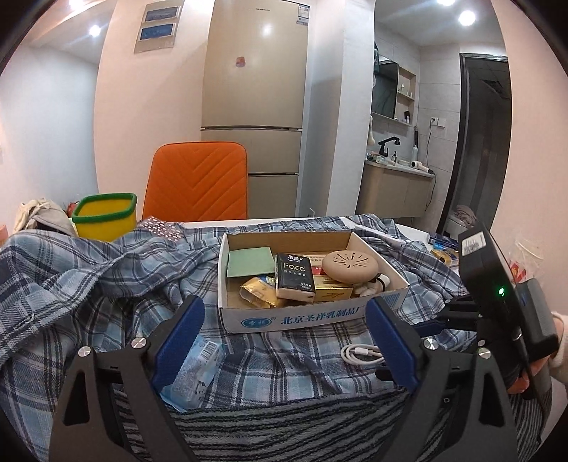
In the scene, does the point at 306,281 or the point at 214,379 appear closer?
the point at 214,379

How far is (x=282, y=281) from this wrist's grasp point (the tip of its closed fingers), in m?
0.123

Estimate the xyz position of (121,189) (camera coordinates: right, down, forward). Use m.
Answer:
(-1.236, -0.367, 1.303)

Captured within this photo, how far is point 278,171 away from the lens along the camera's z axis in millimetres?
1111

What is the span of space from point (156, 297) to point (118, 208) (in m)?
0.251

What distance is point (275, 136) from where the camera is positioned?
3.347 ft

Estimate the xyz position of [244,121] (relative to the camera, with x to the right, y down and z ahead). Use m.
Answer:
(-0.185, -0.560, 0.942)

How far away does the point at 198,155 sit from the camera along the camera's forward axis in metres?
0.615

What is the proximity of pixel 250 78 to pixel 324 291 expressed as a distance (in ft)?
3.395

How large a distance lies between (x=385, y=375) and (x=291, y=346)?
10.2 cm

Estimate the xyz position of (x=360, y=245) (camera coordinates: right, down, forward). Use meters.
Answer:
(0.139, 0.015, 0.376)

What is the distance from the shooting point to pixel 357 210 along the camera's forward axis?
159.0 cm

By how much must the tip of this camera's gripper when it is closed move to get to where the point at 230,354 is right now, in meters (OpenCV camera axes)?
(-0.053, 0.083, 0.062)

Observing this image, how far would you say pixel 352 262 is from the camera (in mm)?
298

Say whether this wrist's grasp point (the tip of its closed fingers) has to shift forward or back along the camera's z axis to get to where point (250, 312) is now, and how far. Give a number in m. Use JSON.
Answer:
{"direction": "forward", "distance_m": 0.075}

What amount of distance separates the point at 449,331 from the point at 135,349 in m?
0.334

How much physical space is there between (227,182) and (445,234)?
7.554 ft

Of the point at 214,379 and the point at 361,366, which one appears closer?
the point at 214,379

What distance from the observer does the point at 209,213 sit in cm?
65.4

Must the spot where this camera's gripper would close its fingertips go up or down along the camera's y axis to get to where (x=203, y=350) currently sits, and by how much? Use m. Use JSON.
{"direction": "down", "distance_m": 0.066}

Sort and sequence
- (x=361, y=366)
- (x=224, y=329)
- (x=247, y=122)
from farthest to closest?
(x=247, y=122) > (x=224, y=329) > (x=361, y=366)

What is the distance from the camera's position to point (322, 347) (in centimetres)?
21.9

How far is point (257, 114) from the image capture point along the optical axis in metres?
0.942

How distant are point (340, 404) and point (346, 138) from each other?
134.4 cm

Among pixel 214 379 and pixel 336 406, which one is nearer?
pixel 336 406

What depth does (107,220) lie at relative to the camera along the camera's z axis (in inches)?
11.29

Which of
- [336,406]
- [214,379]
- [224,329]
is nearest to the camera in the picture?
[336,406]
